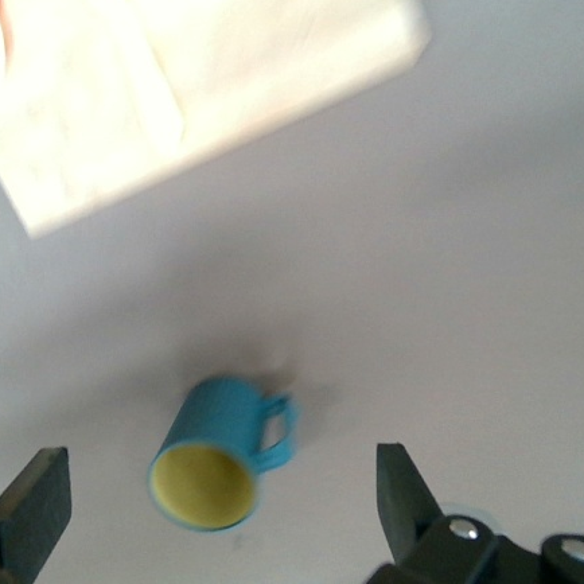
The separation between the fingertips and the cup at (210, 462) measures 23.0 cm.
